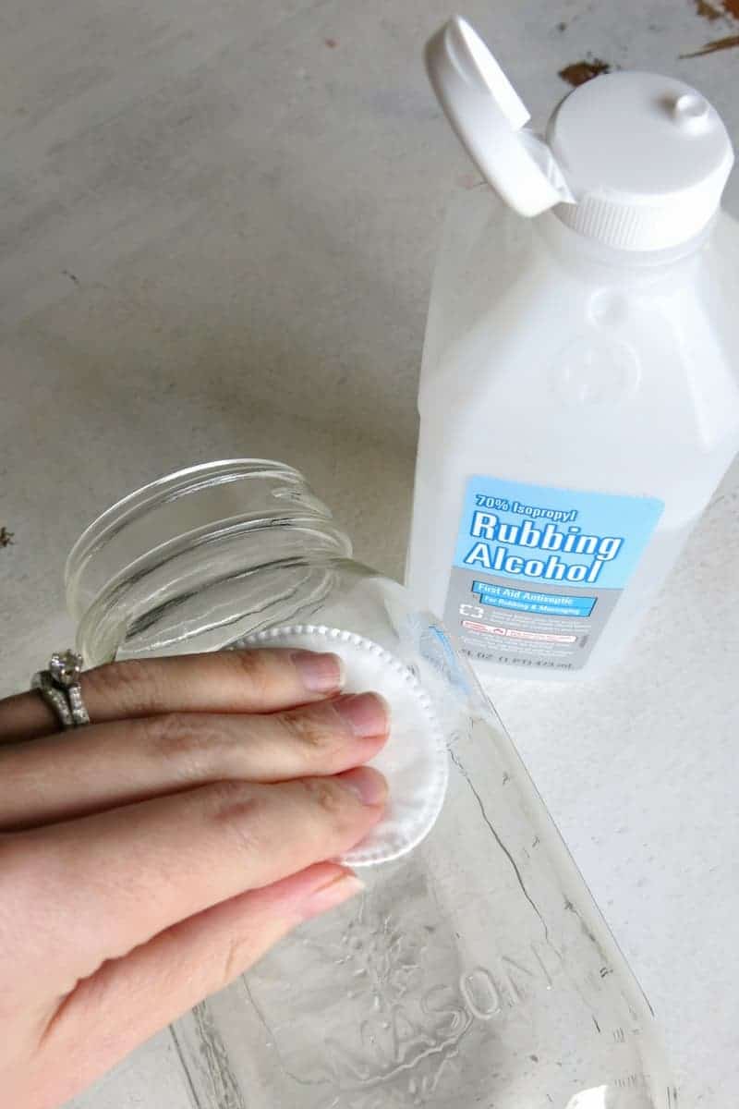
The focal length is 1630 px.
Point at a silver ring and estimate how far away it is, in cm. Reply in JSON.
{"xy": [63, 688], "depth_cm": 37.9}
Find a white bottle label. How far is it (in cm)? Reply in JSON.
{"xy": [540, 570], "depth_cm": 44.6}
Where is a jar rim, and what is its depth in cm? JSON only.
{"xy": [190, 520], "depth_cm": 47.3}
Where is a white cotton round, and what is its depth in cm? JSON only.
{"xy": [404, 744], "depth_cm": 42.7}
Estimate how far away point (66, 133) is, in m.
0.611
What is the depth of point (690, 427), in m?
0.394
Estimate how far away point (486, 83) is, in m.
0.351
